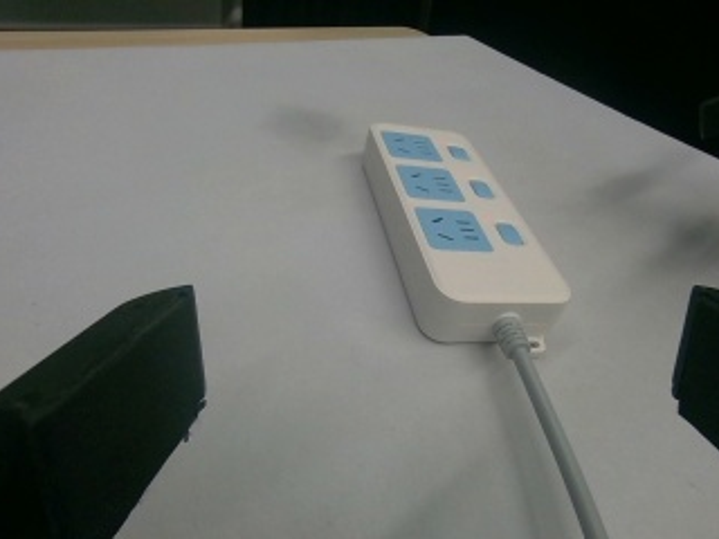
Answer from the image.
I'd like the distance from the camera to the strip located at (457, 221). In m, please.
I'd estimate 0.249 m.

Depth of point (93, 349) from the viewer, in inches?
Roughly 2.7 in from the viewpoint.

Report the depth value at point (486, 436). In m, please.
About 0.190 m from the camera.

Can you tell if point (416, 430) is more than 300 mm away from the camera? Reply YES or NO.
NO

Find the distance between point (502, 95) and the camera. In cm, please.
The depth is 49.8 cm.

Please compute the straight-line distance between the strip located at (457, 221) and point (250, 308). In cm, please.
I'd say 11.1 cm.

